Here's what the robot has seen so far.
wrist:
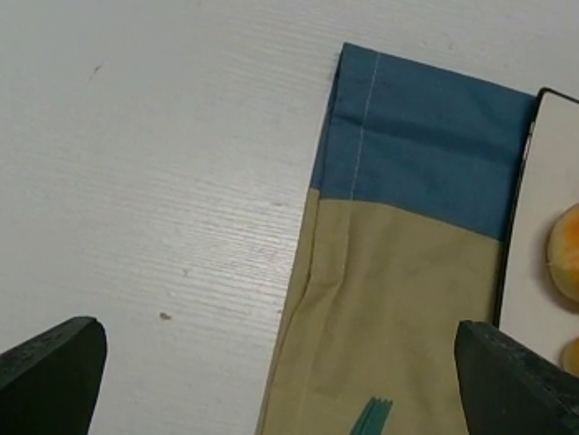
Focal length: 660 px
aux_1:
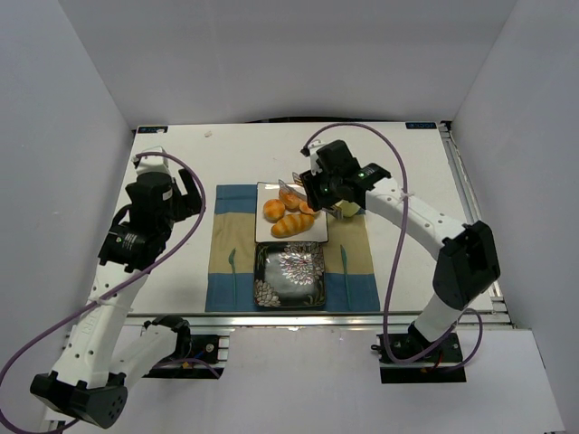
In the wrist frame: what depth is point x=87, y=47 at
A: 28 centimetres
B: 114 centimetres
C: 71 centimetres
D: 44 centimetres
D
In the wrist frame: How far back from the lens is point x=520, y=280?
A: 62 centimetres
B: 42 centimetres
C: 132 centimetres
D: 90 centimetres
B
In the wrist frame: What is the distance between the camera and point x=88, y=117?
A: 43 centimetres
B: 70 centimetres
A
